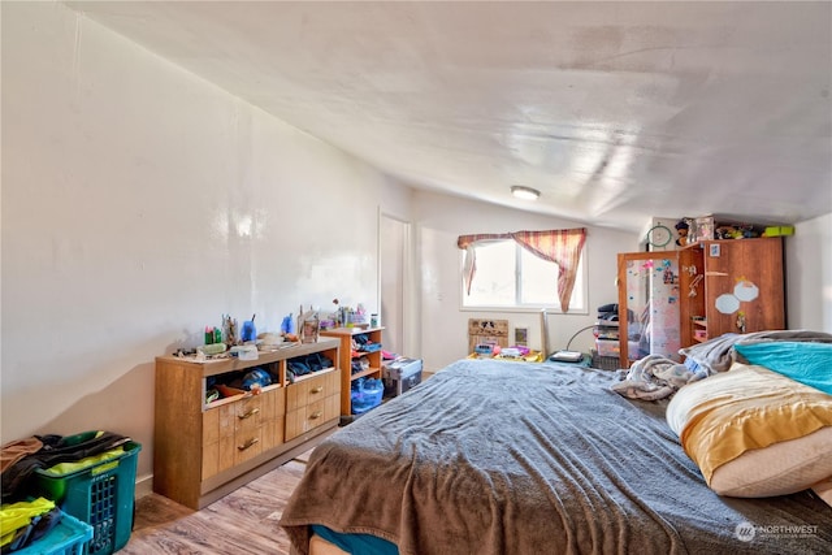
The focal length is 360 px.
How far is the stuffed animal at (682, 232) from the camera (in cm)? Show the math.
Endpoints: (681, 219), (681, 246)
Actual span ≈ 23.0 cm
Span in pixels = 246 - 219 = 27 px
Distance = focal length · actual span / span in pixels = 360 · 23.0 / 27 = 306.7 cm
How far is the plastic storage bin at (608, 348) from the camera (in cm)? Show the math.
Endpoints: (595, 347), (619, 349)
Actual span ≈ 24.5 cm
Span in pixels = √((619 - 595)² + (349 - 347)²) = 24 px
Distance = focal length · actual span / span in pixels = 360 · 24.5 / 24 = 367.5 cm
